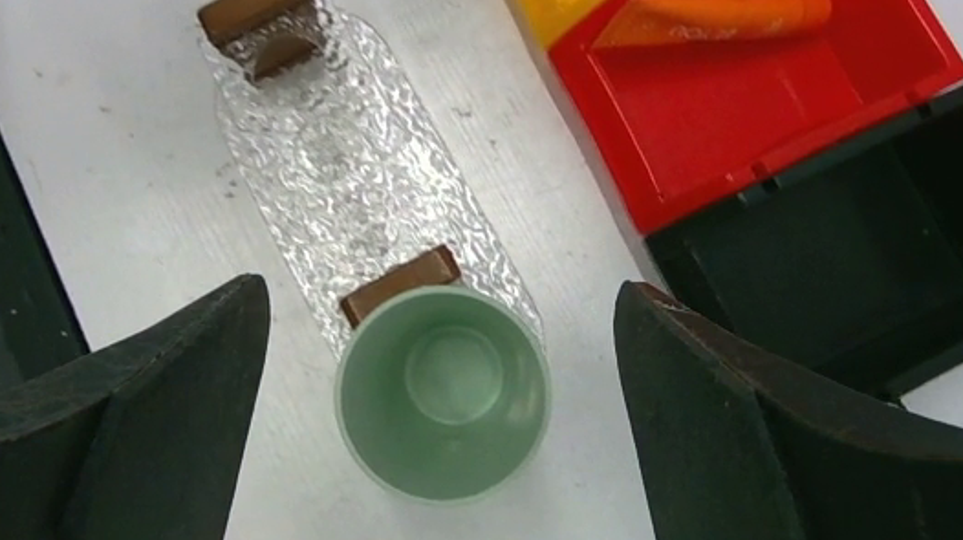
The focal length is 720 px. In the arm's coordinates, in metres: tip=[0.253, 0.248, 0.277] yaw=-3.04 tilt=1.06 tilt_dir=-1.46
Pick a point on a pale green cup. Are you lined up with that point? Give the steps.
Pale green cup: pixel (442, 396)
Going straight down, the gripper lands at: (453, 326)
Error right in the image: about -0.007 m
Error up in the image: about -0.039 m
Image right, in the arm's axes = (cos(yaw), sin(yaw)) = (cos(-3.04), sin(-3.04)) = (-0.995, -0.101)
Image up, in the arm's axes = (-sin(yaw), cos(yaw)) = (0.101, -0.995)
Move = error right * image right + error up * image up = -0.007 * (-0.995, -0.101) + (-0.039) * (0.101, -0.995) = (0.003, 0.040) m
Target = tip + move = (0.253, 0.248) + (0.003, 0.040) = (0.256, 0.288) m
Length of the move = sqrt(0.003^2 + 0.040^2) = 0.040 m
Lined up (within 0.02 m)? 0.040 >= 0.02, so no
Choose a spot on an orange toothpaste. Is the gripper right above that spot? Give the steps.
Orange toothpaste: pixel (771, 11)
Going straight down, the gripper lands at: (453, 326)
Error right in the image: about 0.182 m
Error up in the image: about 0.175 m
Image right, in the arm's axes = (cos(yaw), sin(yaw)) = (cos(-3.04), sin(-3.04)) = (-0.995, -0.101)
Image up, in the arm's axes = (-sin(yaw), cos(yaw)) = (0.101, -0.995)
Move = error right * image right + error up * image up = 0.182 * (-0.995, -0.101) + 0.175 * (0.101, -0.995) = (-0.163, -0.193) m
Target = tip + move = (0.253, 0.248) + (-0.163, -0.193) = (0.090, 0.055) m
Length of the move = sqrt((-0.163)^2 + (-0.193)^2) = 0.253 m
Lined up (within 0.02 m)? 0.253 >= 0.02, so no
